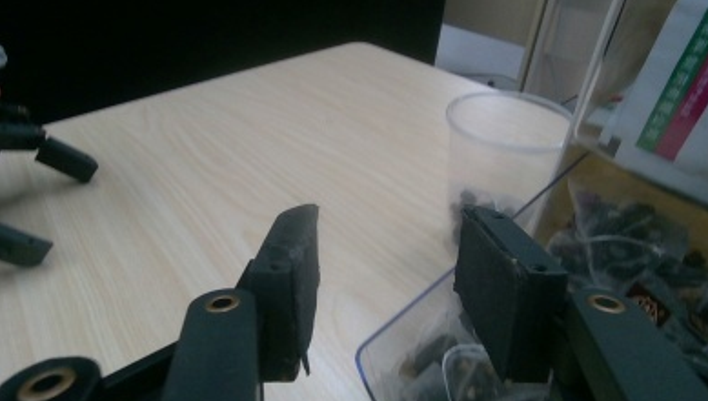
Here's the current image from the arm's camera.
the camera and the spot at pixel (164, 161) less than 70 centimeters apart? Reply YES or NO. YES
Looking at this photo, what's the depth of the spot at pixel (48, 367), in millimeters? 54 millimeters
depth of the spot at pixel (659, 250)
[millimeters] 168 millimeters
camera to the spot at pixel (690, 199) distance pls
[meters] 0.141 meters
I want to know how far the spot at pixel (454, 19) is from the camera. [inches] 59.0 inches
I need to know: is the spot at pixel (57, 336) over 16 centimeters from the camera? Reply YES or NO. YES
